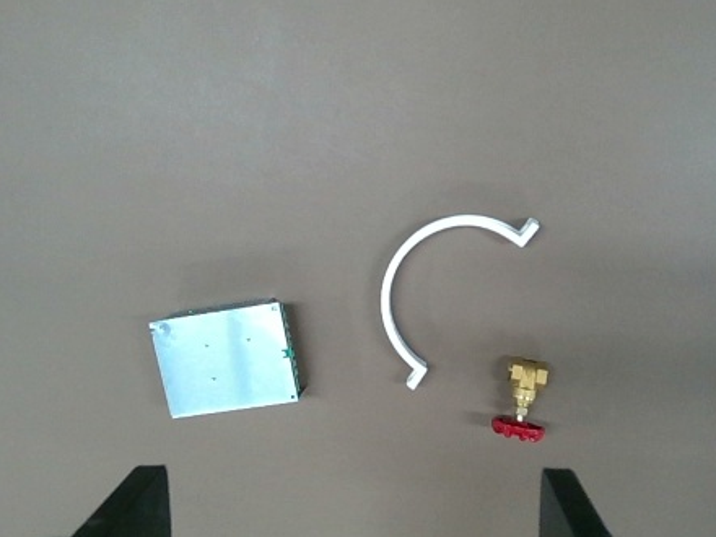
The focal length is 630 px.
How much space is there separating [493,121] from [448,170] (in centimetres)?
6.2

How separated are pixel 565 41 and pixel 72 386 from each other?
1.967 ft

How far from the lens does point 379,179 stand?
60.4 centimetres

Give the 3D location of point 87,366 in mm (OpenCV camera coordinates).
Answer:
(-280, 102, 669)

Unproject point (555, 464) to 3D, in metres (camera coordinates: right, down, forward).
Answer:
(0.200, 0.198, 0.627)

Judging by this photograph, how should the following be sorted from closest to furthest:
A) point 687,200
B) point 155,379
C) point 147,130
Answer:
point 687,200 < point 147,130 < point 155,379

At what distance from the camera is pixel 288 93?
1.972 ft

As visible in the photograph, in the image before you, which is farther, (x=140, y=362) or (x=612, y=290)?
(x=140, y=362)

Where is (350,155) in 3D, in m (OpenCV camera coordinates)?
(-0.006, -0.108, 0.603)

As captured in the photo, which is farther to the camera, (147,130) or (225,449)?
(225,449)

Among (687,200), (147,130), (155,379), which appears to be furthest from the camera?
(155,379)

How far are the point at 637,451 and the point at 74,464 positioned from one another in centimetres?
58.7

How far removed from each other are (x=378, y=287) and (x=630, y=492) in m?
0.330

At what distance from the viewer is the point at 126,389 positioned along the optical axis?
0.668 meters

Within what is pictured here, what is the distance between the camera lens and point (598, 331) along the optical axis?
60.1 centimetres

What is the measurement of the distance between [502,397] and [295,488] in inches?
9.28

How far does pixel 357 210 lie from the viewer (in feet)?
2.004

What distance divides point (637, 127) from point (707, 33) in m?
0.102

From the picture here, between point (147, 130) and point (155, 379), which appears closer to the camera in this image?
point (147, 130)

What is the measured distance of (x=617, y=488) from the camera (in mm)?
623

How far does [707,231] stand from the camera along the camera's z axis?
0.574 meters

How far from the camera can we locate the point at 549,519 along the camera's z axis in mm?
143

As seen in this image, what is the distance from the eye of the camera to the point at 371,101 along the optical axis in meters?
0.593
